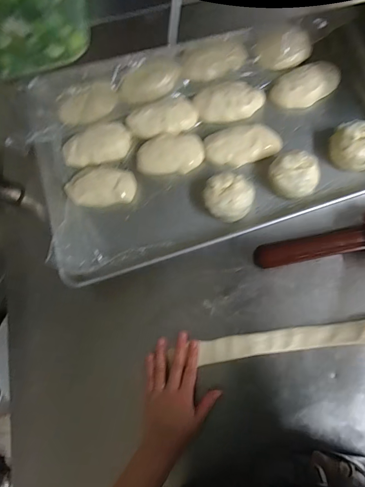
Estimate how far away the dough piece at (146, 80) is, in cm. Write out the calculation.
Edges: (119, 91), (180, 71)
True span ~ 12.2 cm
Apparent span = sqrt((180 - 119)**2 + (91 - 71)**2) = 64 px
Focal length ~ 300 px
Depth = focal length * true span / apparent span = 300 * 12.2 / 64 = 57.2 cm
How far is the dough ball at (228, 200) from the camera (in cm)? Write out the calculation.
Edges: (202, 197), (255, 197)
True span ~ 8.8 cm
Apparent span = 255 - 202 = 53 px
Depth = focal length * true span / apparent span = 300 * 8.8 / 53 = 49.8 cm
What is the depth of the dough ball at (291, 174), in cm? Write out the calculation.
Edges: (268, 174), (320, 174)
True span ~ 8.6 cm
Apparent span = 320 - 268 = 52 px
Depth = focal length * true span / apparent span = 300 * 8.6 / 52 = 49.6 cm
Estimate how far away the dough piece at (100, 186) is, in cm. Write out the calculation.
Edges: (64, 191), (137, 182)
True span ~ 12.6 cm
Apparent span = sqrt((137 - 64)**2 + (191 - 182)**2) = 74 px
Depth = focal length * true span / apparent span = 300 * 12.6 / 74 = 51.1 cm
